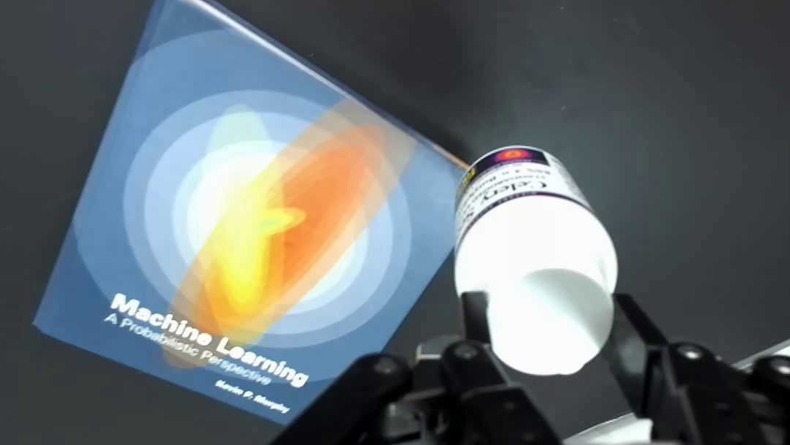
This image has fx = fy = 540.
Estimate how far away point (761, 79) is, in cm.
36.3
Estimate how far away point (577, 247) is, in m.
0.160
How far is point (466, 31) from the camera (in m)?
0.331
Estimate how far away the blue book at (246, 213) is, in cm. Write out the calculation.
True size: about 20.8 cm
Endpoints: (96, 156), (427, 283)
Apparent size = sqrt((427 - 96)^2 + (283 - 156)^2) = 355 px
Distance from the camera = focal length * true size / apparent size = 540 * 20.8 / 355 = 31.6 cm
